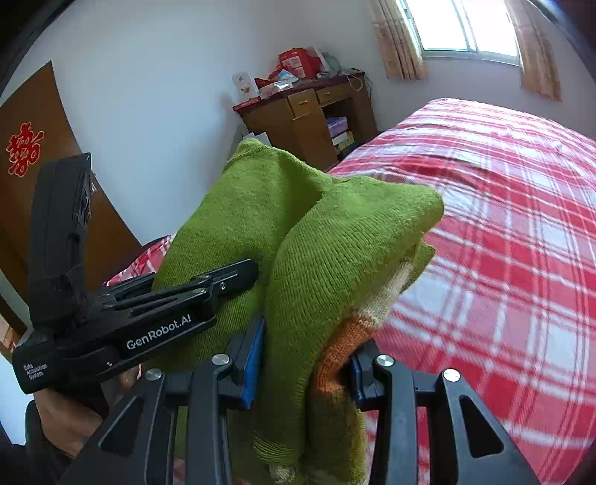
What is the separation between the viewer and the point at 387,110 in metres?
1.788

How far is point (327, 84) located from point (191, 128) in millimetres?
1084

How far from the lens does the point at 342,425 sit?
0.227 ft

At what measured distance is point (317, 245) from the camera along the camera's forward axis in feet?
0.338

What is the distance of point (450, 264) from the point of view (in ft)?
0.639

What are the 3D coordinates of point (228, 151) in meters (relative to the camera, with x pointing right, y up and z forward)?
(-0.569, 0.831, 1.615)

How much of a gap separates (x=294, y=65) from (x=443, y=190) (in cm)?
202.9

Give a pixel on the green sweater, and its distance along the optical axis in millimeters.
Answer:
[335, 239], 100 millimeters

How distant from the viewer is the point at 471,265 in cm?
18.5

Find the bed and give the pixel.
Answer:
[503, 231]

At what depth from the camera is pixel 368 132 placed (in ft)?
6.266

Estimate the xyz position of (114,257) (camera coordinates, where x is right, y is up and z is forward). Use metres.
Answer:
(-1.201, -0.010, 1.122)

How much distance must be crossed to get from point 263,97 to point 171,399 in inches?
65.03

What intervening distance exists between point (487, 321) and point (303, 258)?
171 mm

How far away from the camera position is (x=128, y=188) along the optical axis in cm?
116.6

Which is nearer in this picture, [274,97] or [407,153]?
[407,153]

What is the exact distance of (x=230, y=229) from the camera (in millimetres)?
151

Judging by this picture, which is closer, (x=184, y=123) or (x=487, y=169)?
(x=487, y=169)

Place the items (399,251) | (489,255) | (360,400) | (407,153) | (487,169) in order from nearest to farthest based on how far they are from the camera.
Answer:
1. (360,400)
2. (399,251)
3. (489,255)
4. (487,169)
5. (407,153)
